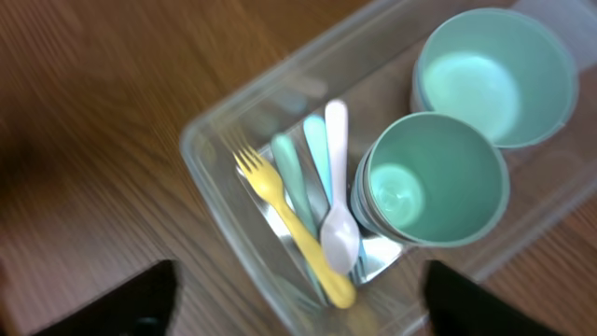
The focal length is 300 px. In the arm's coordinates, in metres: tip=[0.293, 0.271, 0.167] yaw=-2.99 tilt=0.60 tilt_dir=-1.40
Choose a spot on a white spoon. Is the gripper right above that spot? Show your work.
White spoon: at (340, 236)
Where the gripper would land: (298, 240)
Offset right in the picture ≈ 0.036 m
Offset up in the picture ≈ 0.005 m
Picture right, in the arm's axes = (cos(yaw), sin(yaw)) = (cos(-2.99), sin(-2.99)) = (-0.989, -0.151)
Picture up, in the arm's axes = (-sin(yaw), cos(yaw)) = (0.151, -0.989)
Move = offset right * picture right + offset up * picture up = 0.036 * (-0.989, -0.151) + 0.005 * (0.151, -0.989) = (-0.035, -0.010) m
New position = tip + move = (0.293, 0.271) + (-0.035, -0.010) = (0.258, 0.261) m
Distance to move = sqrt((-0.035)^2 + (-0.010)^2) = 0.036 m
Lined up (within 0.02 m)? 0.036 >= 0.02, so no
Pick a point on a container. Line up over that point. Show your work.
Container: at (357, 42)
Where the gripper would land: (298, 240)
Offset right in the picture ≈ 0.047 m
Offset up in the picture ≈ 0.158 m
Picture right, in the arm's axes = (cos(yaw), sin(yaw)) = (cos(-2.99), sin(-2.99)) = (-0.989, -0.151)
Picture up, in the arm's axes = (-sin(yaw), cos(yaw)) = (0.151, -0.989)
Move = offset right * picture right + offset up * picture up = 0.047 * (-0.989, -0.151) + 0.158 * (0.151, -0.989) = (-0.023, -0.163) m
New position = tip + move = (0.293, 0.271) + (-0.023, -0.163) = (0.270, 0.108) m
Distance to move = sqrt((-0.023)^2 + (-0.163)^2) = 0.165 m
Already lined up (within 0.02 m)? 0.165 >= 0.02, so no
